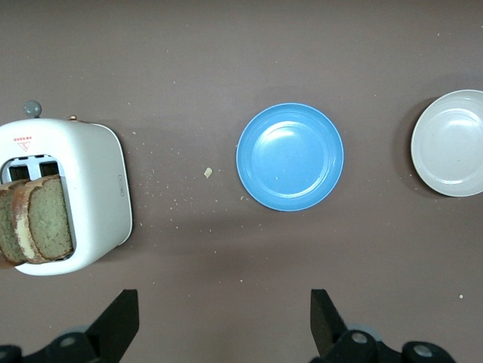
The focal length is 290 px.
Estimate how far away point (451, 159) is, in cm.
55.9
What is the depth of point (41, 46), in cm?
53.2
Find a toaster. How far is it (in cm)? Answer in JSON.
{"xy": [81, 151], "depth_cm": 41.1}
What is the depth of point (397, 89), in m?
0.55
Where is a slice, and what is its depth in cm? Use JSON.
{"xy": [41, 222], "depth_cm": 36.0}
